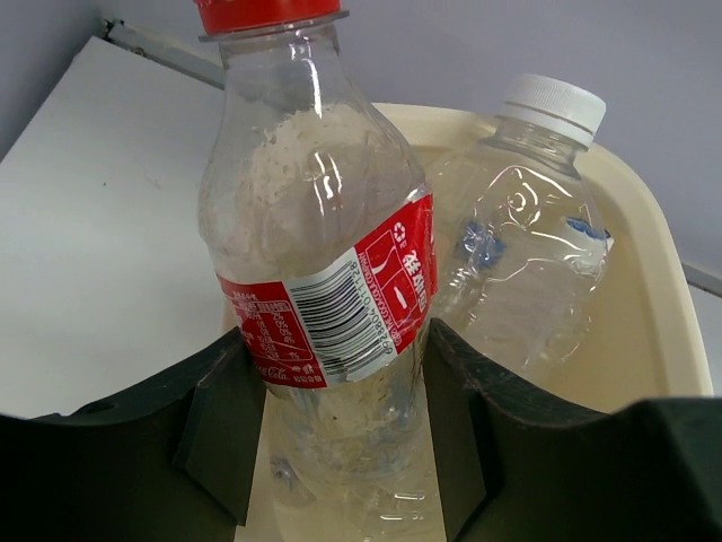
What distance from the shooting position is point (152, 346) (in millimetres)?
387

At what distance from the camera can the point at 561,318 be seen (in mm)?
189

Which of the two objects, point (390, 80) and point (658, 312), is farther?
point (390, 80)

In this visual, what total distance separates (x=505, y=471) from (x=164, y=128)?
1.598 ft

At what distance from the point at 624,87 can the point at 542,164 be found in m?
0.280

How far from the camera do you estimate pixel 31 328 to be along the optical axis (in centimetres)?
36.8

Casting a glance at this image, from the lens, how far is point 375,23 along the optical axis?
15.53 inches

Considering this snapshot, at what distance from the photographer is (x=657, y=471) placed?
3.5cm

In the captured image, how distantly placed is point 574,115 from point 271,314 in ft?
0.457

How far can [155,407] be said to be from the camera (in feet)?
0.244

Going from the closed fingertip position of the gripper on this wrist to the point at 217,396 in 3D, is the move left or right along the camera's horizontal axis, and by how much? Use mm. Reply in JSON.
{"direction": "left", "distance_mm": 26}

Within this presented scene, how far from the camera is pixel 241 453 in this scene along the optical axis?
112 mm

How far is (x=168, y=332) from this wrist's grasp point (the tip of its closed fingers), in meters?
0.298

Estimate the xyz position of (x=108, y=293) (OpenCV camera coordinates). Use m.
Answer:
(-0.228, 0.014, 0.391)

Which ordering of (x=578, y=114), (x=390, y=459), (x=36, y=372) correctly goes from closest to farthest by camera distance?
(x=390, y=459)
(x=578, y=114)
(x=36, y=372)

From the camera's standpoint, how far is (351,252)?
0.098m

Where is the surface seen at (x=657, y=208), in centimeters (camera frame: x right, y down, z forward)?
(14.2, -3.3, 21.2)

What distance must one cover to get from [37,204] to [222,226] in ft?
1.305

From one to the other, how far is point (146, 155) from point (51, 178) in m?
0.086

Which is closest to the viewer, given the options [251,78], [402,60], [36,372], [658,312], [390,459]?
[251,78]

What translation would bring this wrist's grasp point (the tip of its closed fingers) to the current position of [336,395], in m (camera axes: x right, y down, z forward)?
(-0.002, 0.017, -0.024)

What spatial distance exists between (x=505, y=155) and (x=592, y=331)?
0.375 feet

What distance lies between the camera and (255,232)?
0.102m

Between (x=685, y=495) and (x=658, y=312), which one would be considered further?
(x=658, y=312)

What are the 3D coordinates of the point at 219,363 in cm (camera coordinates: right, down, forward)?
(-3.3, 2.0, 10.1)

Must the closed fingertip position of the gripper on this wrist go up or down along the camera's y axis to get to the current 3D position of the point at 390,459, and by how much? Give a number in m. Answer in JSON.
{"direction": "down", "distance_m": 0.044}

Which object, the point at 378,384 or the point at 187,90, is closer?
the point at 378,384
